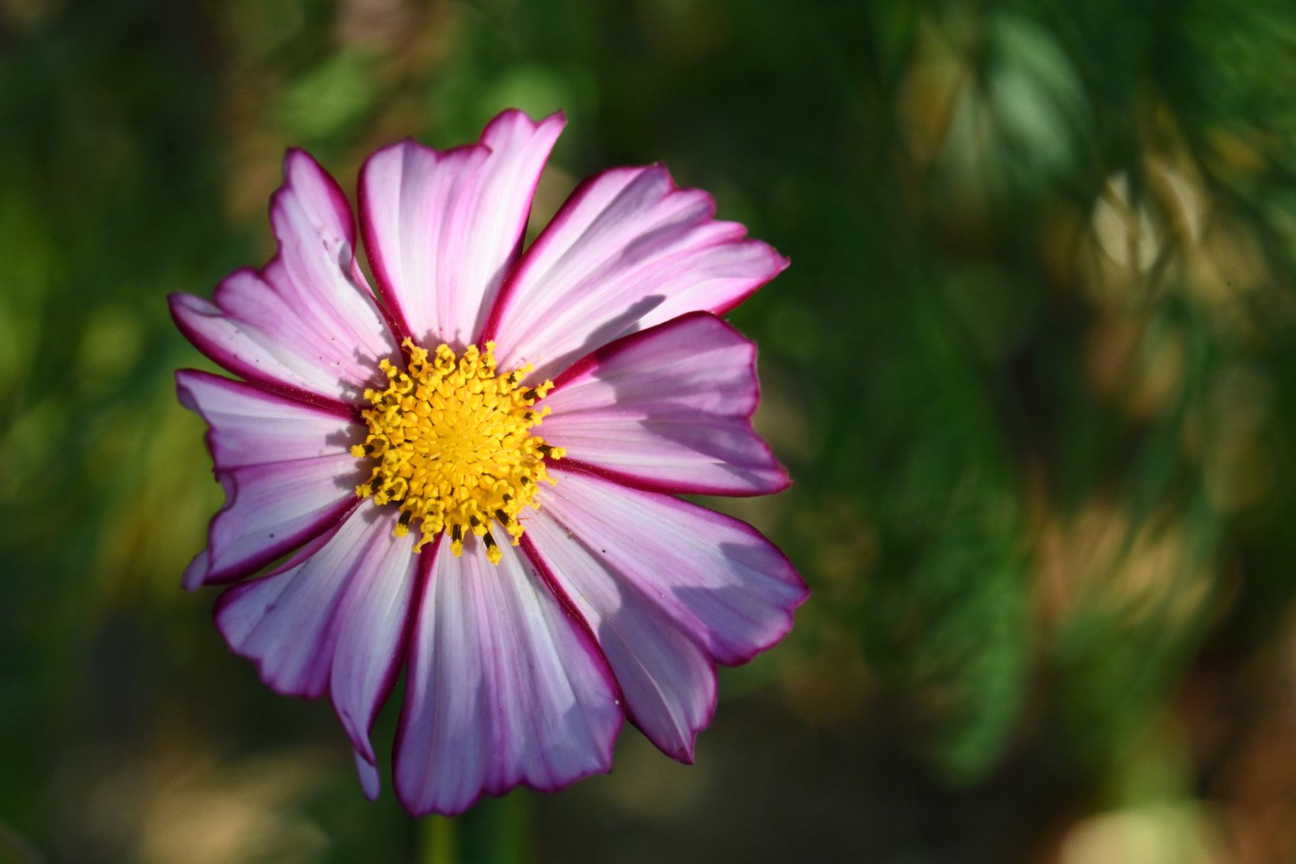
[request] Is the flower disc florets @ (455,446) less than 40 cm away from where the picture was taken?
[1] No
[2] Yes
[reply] 2
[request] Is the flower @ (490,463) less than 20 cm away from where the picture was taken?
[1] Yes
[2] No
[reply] 1
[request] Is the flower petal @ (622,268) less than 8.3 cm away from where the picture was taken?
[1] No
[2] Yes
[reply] 1
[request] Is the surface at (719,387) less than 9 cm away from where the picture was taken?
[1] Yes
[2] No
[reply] 2
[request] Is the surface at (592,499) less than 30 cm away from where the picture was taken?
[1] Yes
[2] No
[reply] 1
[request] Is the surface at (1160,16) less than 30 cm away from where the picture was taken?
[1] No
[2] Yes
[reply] 2
